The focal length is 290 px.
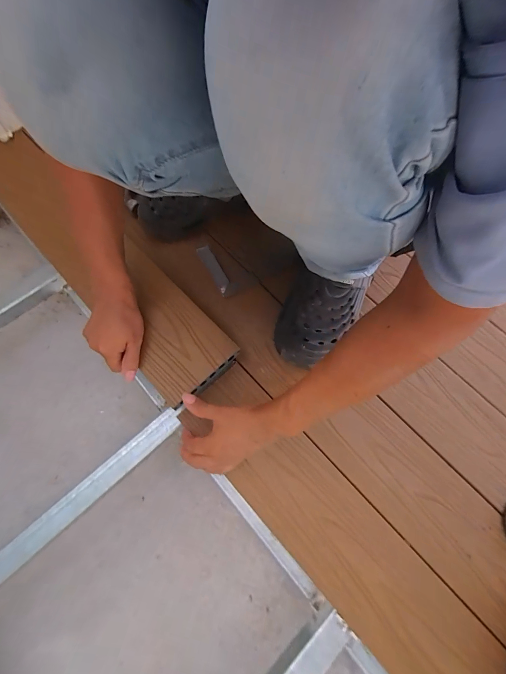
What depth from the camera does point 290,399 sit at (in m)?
0.370

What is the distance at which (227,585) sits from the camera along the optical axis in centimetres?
53.9

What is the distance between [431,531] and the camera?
1.487 ft

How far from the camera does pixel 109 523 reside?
56.6 centimetres

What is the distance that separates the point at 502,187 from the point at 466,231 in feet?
0.101

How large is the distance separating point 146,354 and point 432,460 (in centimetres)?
50.5

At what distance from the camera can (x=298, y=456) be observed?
480 millimetres

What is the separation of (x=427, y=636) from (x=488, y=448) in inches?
11.62

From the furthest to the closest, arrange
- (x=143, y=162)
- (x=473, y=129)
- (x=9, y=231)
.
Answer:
(x=9, y=231) → (x=143, y=162) → (x=473, y=129)

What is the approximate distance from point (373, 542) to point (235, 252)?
1.797 ft

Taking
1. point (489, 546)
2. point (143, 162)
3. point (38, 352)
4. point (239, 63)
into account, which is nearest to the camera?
point (239, 63)

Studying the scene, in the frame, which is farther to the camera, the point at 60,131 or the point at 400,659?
the point at 400,659

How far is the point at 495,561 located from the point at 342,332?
0.415 meters

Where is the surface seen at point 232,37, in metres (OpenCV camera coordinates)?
(-0.009, -0.133, 0.130)

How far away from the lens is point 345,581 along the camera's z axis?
43.1cm

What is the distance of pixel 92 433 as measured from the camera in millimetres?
617

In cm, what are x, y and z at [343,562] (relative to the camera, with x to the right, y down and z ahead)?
(13.5, 33.7, 43.7)

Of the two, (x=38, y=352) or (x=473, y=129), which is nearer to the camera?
(x=473, y=129)

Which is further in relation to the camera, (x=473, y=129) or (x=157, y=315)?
(x=157, y=315)

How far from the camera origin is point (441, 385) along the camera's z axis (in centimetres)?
53.6

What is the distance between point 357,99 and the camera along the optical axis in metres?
0.125

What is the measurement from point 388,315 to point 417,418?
31.1 centimetres

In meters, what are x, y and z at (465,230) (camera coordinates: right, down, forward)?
(0.138, -0.069, 0.191)
